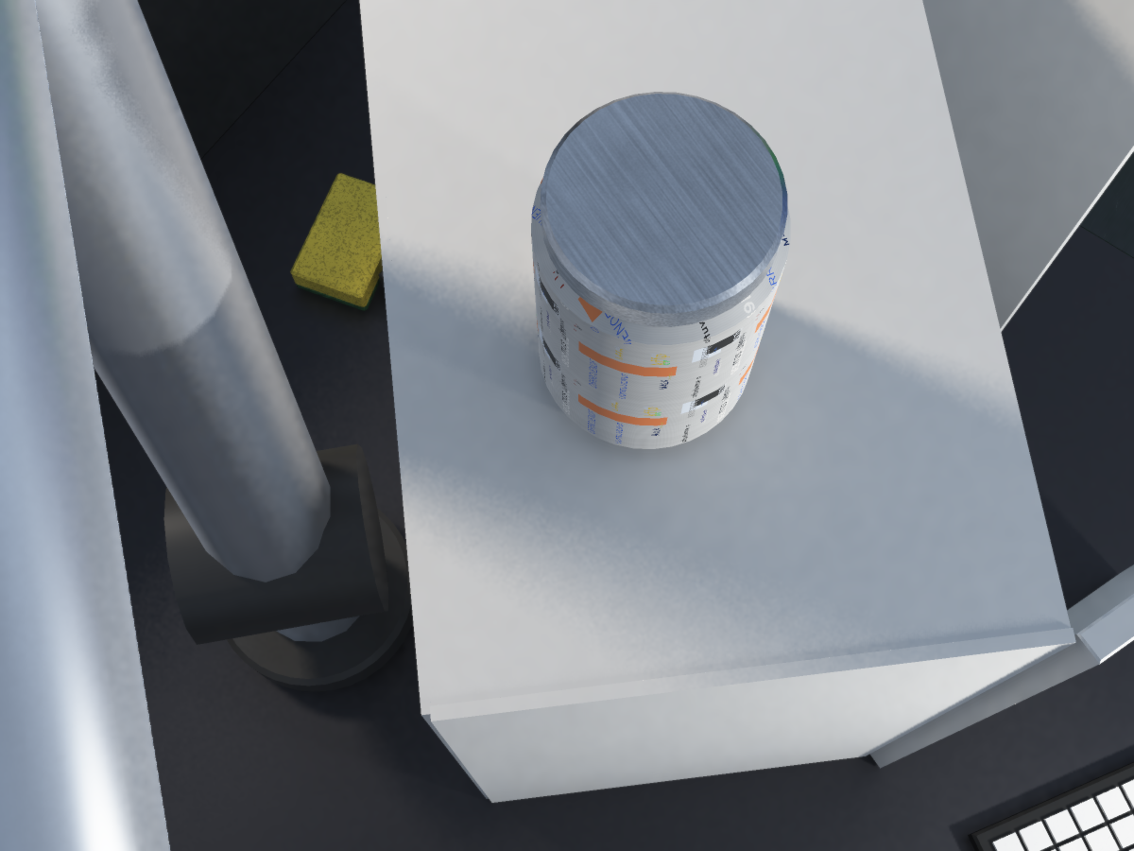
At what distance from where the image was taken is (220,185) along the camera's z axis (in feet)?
3.61

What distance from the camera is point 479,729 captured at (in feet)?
1.93

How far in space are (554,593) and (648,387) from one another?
103 millimetres

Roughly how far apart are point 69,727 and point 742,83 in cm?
41.9

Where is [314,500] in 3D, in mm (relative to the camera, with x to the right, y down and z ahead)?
(-139, 41, 782)

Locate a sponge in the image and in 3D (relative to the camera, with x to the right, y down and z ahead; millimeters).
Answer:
[343, 246], at (-165, -132, 1055)

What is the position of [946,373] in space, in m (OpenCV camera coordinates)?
(0.158, -0.022, 0.593)

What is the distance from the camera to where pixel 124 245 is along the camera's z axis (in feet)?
1.79

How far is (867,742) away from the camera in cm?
86.3

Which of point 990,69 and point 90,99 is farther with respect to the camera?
point 990,69

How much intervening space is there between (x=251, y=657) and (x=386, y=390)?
21.9 cm

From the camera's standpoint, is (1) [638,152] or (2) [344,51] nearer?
(1) [638,152]

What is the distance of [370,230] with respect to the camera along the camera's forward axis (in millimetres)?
1059

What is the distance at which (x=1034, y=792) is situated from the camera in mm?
951

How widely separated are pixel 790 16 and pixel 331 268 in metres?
0.49

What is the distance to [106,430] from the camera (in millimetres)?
1037

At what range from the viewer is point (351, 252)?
3.454 feet

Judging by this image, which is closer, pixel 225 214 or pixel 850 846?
pixel 850 846
